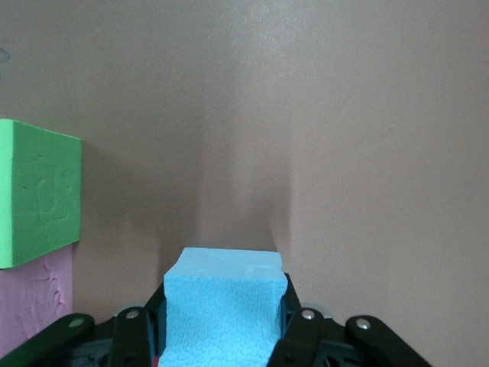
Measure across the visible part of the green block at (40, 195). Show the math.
Real size ≈ 6.0 cm
Opposite edges: (40, 128), (40, 255)
Apparent size = 255 − 128 = 127 px
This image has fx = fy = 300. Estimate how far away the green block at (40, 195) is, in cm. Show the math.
Distance from the camera = focal length × real size / apparent size = 300 × 6.0 / 127 = 14.2 cm
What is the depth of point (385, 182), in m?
0.193
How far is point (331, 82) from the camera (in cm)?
18.9
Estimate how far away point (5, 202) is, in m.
0.118
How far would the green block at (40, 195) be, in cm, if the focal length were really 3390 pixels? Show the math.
Distance from the camera = focal length × real size / apparent size = 3390 × 6.0 / 127 = 160.2 cm
